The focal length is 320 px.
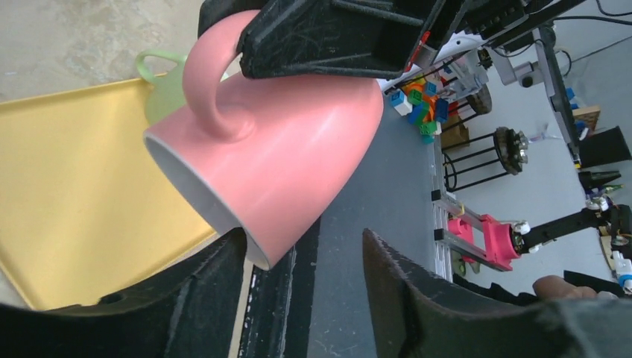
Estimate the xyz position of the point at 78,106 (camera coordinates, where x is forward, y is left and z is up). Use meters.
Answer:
(0.358, 0.274, 0.085)

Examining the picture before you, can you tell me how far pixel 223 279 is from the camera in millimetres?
109

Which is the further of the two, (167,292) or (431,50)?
(431,50)

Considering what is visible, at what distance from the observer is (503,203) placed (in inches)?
93.13

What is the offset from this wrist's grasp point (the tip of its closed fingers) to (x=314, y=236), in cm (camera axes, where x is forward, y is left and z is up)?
(39.8, 0.4, -6.8)

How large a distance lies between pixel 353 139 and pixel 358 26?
0.148 feet

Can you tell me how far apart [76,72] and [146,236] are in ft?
0.68

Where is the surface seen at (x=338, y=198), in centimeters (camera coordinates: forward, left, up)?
(61.7, -3.4, -3.1)

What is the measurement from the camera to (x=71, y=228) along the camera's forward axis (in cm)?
32.4

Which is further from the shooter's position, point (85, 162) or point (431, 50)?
point (85, 162)

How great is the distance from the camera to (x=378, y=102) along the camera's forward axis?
0.15 meters

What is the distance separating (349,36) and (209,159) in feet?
0.23

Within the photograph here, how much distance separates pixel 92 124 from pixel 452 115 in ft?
8.57

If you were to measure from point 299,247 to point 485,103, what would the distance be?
6.675 ft

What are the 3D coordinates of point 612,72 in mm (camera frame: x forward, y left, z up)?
(2448, -2249, 842)

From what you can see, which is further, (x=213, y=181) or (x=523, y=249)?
(x=523, y=249)

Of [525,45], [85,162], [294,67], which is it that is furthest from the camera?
[525,45]

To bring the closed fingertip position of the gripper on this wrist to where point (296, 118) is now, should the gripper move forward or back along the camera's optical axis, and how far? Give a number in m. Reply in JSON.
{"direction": "back", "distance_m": 0.023}

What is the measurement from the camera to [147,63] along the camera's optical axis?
0.43 meters

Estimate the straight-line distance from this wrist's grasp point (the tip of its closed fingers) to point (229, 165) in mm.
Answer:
53

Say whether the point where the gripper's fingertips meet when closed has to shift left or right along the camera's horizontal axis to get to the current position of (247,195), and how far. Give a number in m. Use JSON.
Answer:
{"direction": "left", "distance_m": 0.018}

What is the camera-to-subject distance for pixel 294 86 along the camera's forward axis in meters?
0.13

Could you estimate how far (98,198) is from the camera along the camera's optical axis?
0.35 metres

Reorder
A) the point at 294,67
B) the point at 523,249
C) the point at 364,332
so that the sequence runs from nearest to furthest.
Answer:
1. the point at 294,67
2. the point at 364,332
3. the point at 523,249

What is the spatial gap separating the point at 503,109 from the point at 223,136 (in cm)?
296.2

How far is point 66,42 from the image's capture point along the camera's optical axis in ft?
1.21

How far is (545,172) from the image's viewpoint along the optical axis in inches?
89.20
